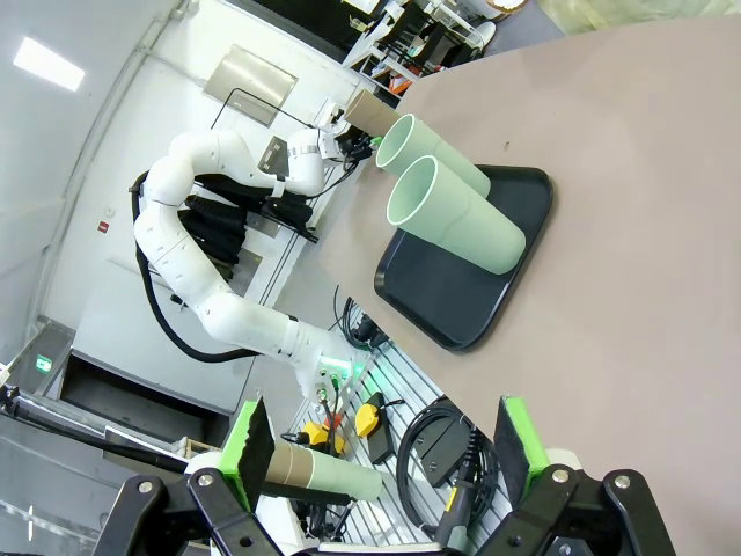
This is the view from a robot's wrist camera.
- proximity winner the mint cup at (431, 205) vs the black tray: The mint cup.
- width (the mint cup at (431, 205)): 71 millimetres.
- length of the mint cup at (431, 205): 170 millimetres.
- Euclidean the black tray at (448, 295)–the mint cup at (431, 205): 200 millimetres.
